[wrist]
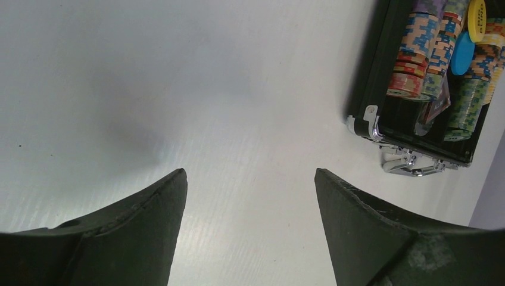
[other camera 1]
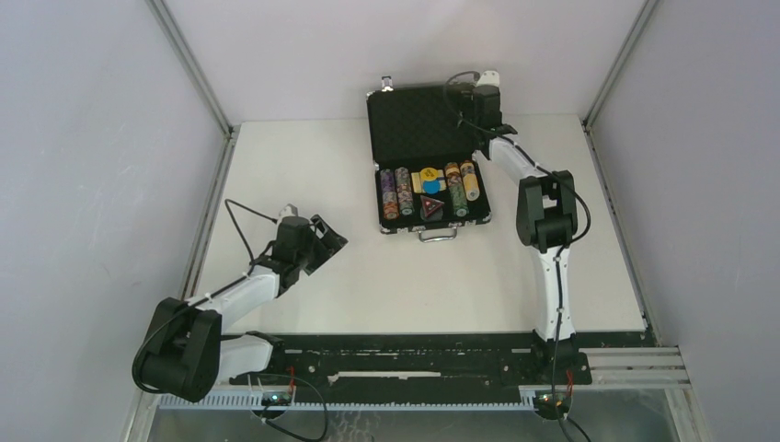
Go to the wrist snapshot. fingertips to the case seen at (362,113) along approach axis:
8 centimetres.
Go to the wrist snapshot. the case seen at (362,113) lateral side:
Right.
